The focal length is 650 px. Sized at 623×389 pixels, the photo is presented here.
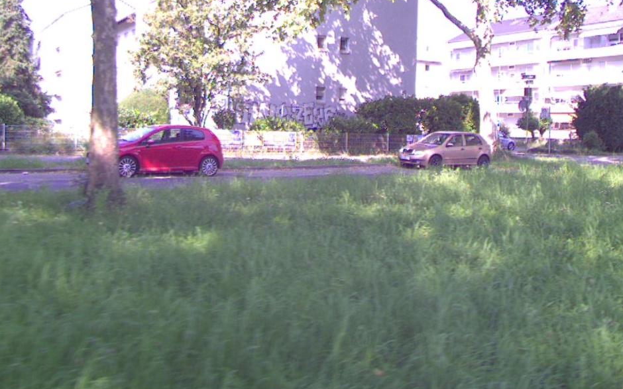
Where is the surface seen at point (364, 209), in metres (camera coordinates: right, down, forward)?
(0.59, 0.16, 7.47)

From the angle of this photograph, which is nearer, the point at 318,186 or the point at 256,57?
the point at 318,186

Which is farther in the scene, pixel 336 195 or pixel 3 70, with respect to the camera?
pixel 3 70

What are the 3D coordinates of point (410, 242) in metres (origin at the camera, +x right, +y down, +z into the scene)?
(0.83, 0.37, 5.58)

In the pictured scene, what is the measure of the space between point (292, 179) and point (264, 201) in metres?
2.49

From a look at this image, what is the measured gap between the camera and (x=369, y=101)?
32037 millimetres

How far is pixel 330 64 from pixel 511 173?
987 inches

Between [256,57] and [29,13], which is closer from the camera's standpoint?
[256,57]

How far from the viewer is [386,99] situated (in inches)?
1283

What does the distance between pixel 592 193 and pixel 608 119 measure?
37578 mm

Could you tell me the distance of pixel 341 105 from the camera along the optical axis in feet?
121

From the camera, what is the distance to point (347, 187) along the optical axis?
9452 millimetres

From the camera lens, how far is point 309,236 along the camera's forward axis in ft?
19.3

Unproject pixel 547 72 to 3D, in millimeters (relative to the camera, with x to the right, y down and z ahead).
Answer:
(26115, -13056, 72967)

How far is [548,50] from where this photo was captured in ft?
238

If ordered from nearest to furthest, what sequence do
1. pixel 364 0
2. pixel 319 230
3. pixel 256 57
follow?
pixel 319 230
pixel 256 57
pixel 364 0

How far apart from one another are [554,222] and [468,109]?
30.4 metres

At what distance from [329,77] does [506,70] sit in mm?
49422

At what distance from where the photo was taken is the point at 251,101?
33.9m

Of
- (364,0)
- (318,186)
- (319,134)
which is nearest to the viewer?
(318,186)

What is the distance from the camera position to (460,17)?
2897 cm

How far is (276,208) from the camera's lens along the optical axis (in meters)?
7.60

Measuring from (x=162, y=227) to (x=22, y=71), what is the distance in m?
44.1
